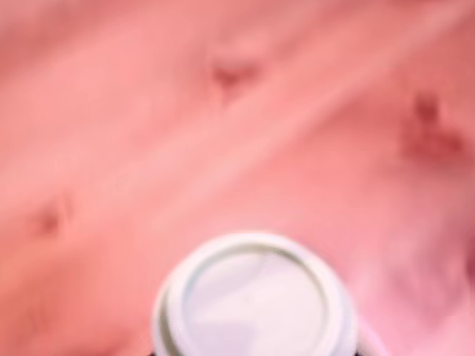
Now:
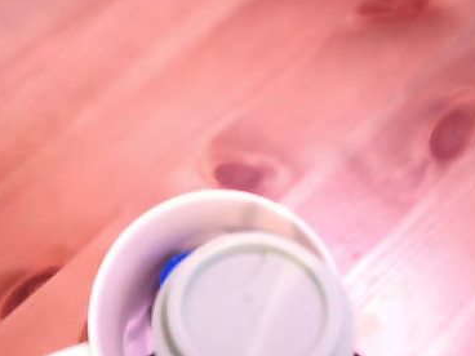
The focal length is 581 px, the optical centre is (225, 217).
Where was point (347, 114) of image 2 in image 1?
[389, 233]
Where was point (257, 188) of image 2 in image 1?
hidden
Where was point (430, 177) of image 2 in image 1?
[464, 295]
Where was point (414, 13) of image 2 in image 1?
[451, 154]
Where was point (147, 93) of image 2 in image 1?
[211, 201]
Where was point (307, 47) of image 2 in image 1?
[354, 172]
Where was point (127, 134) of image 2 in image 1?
[191, 236]
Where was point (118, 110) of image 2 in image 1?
[184, 214]
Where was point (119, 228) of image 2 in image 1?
hidden
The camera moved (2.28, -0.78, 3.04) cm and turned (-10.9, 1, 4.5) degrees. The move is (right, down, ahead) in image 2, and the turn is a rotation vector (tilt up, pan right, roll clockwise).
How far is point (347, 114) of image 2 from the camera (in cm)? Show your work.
In image 1: (389, 233)
Lens distortion: small
Without the rotation = (389, 233) rotated by (10.9, -1, -4.5) degrees = (377, 109)
Disparity in x = 377 - 347 = 30 px
Pixels from centre = 377 - 225 = 152 px
Depth = (focal length * move right - pixels from centre * move ahead) / disparity = (581 * 2.28 - 152 * 3.04) / 30 = (1324.68 - 462.08) / 30 = 862.6 / 30 = 28.8 cm
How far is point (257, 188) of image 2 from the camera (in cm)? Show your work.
In image 1: hidden, so can't triangulate
Depth: about 28.0 cm
